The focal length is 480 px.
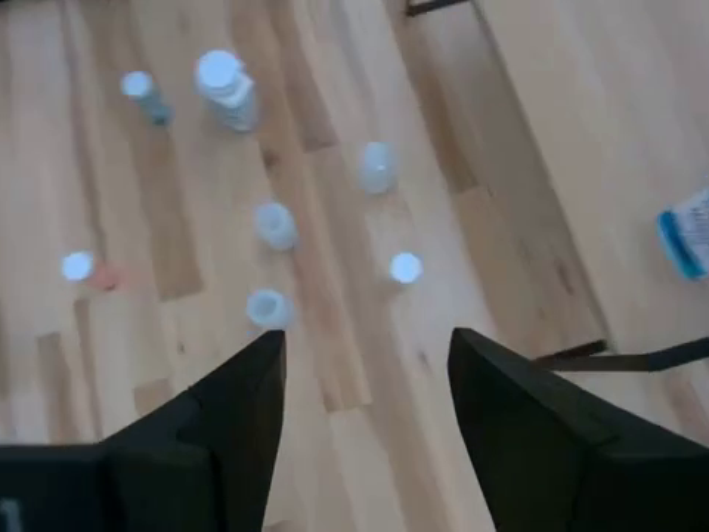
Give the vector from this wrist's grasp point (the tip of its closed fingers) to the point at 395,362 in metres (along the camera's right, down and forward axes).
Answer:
(0.034, 0.073, 0.350)

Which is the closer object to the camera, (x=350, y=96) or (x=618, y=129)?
(x=618, y=129)

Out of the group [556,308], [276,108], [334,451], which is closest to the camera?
[334,451]

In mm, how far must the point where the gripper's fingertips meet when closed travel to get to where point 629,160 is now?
317

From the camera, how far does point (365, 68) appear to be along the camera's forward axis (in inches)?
20.72

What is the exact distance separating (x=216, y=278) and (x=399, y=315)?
0.186 meters

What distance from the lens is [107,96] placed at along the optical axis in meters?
0.517

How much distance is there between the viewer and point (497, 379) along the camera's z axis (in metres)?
0.083

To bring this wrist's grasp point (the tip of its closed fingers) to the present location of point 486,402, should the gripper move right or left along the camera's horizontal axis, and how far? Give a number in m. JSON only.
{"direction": "right", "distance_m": 0.020}

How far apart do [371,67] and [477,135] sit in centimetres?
13.8

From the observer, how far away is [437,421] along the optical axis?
0.448 meters

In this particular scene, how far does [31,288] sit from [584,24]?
0.553 m

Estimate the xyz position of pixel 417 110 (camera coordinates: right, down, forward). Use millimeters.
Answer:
(66, -166, 516)

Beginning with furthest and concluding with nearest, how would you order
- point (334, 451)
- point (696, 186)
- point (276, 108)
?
1. point (276, 108)
2. point (334, 451)
3. point (696, 186)

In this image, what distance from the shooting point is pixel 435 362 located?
46.0 centimetres

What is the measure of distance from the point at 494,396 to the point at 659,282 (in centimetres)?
30.1

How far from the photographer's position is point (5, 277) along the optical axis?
470 millimetres

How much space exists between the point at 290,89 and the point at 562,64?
0.277 m

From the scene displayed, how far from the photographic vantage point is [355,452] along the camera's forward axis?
0.441 m

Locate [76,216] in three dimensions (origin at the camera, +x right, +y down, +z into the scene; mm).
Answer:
(-295, -52, 486)

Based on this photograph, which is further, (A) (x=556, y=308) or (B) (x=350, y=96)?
(B) (x=350, y=96)

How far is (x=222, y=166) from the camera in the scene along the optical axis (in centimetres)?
50.0

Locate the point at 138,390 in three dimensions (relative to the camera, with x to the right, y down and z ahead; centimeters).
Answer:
(-21.0, 12.1, 44.9)

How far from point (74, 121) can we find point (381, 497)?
50.5 centimetres

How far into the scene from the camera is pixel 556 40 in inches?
14.43

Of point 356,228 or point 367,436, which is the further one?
point 356,228

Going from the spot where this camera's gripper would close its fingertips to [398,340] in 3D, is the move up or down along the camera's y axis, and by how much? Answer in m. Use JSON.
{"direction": "down", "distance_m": 0.052}
